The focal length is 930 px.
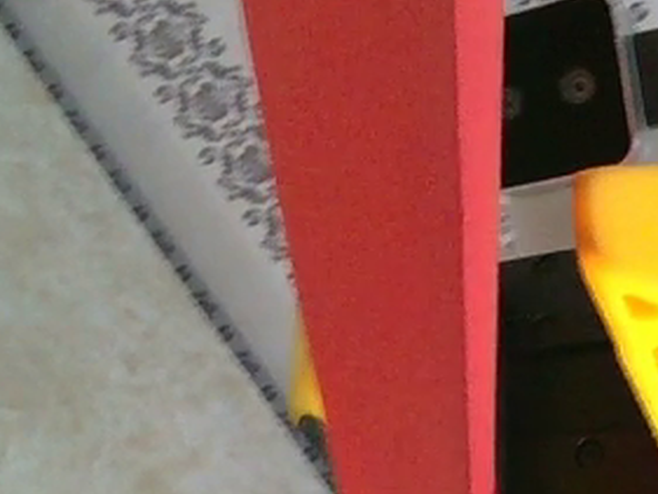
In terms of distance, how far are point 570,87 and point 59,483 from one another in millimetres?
345

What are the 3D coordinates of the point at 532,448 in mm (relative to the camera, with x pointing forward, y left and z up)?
(196, -45, -44)

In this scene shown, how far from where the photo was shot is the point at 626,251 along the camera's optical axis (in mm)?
122

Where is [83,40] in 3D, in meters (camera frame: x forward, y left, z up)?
(0.796, 0.190, 0.160)

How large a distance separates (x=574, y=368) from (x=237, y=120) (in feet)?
1.90

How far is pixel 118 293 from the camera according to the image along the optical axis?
617mm

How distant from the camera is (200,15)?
2.493 ft

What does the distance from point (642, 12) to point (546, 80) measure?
448 mm

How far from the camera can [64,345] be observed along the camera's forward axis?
0.54 metres

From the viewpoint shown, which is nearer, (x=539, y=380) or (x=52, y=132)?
(x=539, y=380)

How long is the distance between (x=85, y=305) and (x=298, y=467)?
18.3 centimetres

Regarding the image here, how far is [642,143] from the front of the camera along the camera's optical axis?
216 millimetres

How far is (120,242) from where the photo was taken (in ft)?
2.17

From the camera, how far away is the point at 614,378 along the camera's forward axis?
0.19 m

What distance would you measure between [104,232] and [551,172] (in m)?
0.48

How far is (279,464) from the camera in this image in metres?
0.63

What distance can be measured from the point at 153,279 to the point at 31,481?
0.756 feet

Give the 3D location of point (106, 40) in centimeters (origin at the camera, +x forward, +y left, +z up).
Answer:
(78.9, 17.1, 15.9)

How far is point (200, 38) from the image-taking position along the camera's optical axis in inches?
29.96

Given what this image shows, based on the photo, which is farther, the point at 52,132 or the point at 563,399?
the point at 52,132
